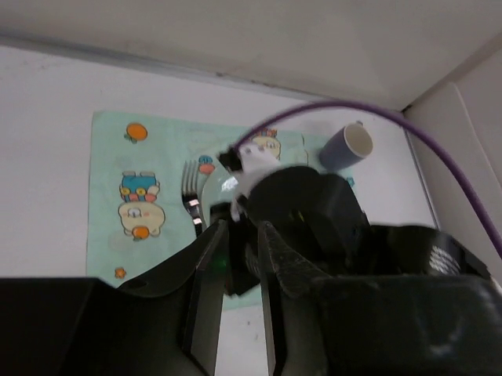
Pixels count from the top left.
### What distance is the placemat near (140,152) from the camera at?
54.2 cm

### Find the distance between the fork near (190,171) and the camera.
56.9 cm

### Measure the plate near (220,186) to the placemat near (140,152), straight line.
15.6 cm

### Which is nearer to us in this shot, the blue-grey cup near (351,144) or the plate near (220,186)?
The plate

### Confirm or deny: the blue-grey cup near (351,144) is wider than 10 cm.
Nope

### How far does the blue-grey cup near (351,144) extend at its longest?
12.0 cm

